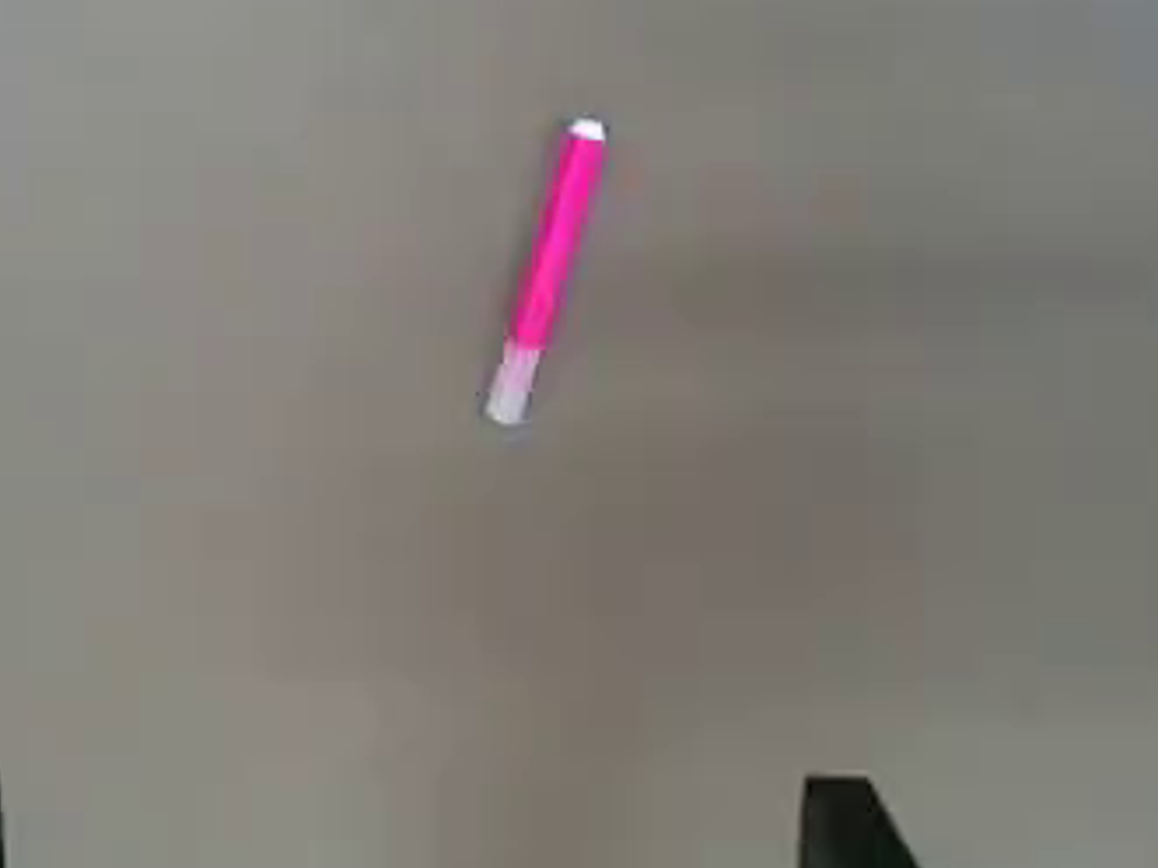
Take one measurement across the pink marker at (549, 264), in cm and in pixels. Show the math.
True size ≈ 13.4 cm
Edges: (501, 425), (594, 120)
Size in the image = sqrt((594 - 501)^2 + (425 - 120)^2) = 319 px
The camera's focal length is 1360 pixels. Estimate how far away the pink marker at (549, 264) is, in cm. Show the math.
Distance from the camera = focal length * true size / size in the image = 1360 * 13.4 / 319 = 57.1 cm
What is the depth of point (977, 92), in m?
0.559
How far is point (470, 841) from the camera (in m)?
0.658
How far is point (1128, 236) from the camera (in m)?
0.581
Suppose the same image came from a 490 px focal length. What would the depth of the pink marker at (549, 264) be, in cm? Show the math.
Distance from the camera = focal length * true size / size in the image = 490 * 13.4 / 319 = 20.6 cm
